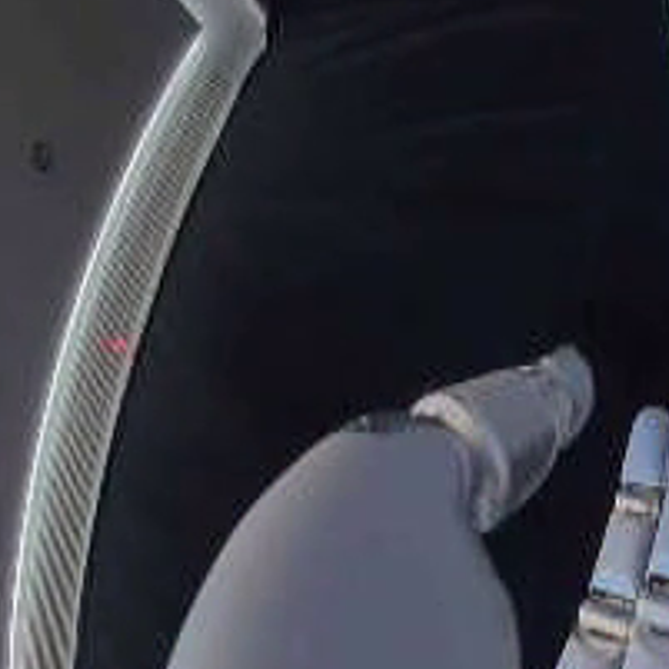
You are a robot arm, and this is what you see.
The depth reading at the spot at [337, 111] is one hundred twelve centimetres.
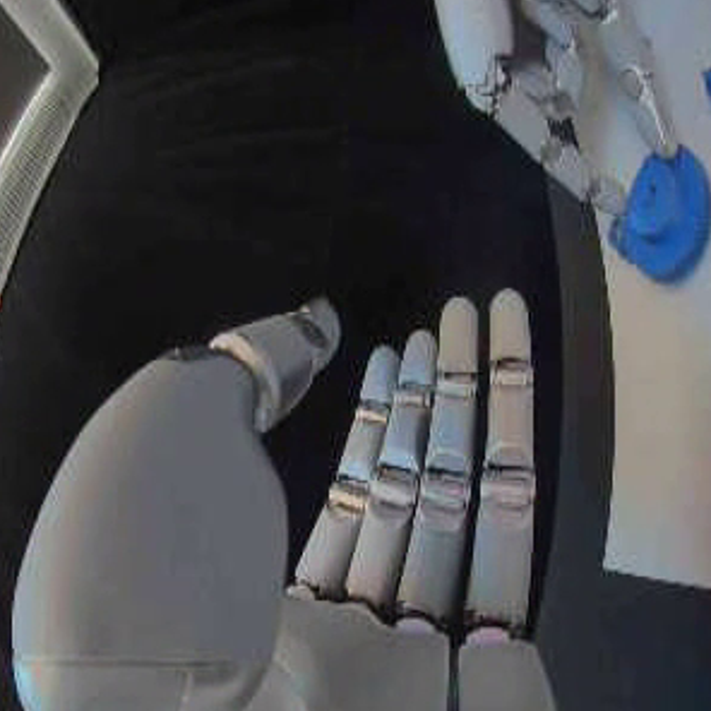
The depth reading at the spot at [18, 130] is sixty-nine centimetres.
